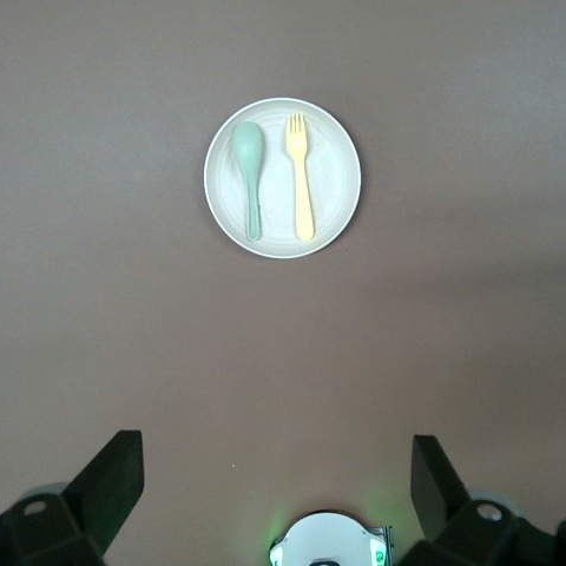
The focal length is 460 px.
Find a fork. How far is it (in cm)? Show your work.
Position in the image: (296, 124)
Edges: (294, 115), (304, 239)
Apparent size = √((304 - 294)² + (239 - 115)²) = 124 px
True size ≈ 15.8 cm
Depth = focal length × true size / apparent size = 460 × 15.8 / 124 = 58.6 cm
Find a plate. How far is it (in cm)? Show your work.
Position in the image: (333, 165)
Edges: (282, 98), (282, 257)
Apparent size = 257 - 98 = 159 px
True size ≈ 20.2 cm
Depth = focal length × true size / apparent size = 460 × 20.2 / 159 = 58.4 cm
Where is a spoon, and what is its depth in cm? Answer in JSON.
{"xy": [247, 138], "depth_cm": 57.1}
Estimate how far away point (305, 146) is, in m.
0.581
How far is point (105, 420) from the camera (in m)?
0.696
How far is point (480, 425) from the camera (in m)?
0.680
